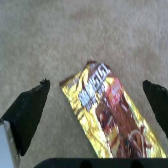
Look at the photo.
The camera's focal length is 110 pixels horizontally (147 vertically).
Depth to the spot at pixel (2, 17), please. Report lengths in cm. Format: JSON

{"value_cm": 24.3}

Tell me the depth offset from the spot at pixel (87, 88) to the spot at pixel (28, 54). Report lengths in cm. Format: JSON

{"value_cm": 3.8}

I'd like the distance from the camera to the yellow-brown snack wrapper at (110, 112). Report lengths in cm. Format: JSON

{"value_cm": 14.4}

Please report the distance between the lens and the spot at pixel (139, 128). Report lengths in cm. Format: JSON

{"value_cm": 13.4}

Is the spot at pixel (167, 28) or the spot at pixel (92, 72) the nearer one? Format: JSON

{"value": "spot at pixel (92, 72)"}

